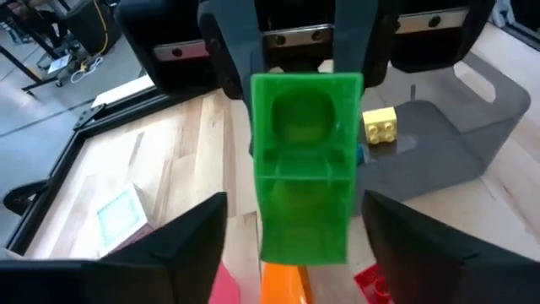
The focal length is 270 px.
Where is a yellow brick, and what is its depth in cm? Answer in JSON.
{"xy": [380, 119], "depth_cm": 28.2}
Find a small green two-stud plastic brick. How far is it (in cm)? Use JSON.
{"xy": [306, 104], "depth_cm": 9.1}
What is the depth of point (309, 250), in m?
0.103
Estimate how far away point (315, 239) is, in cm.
10.2
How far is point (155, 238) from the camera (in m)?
0.067
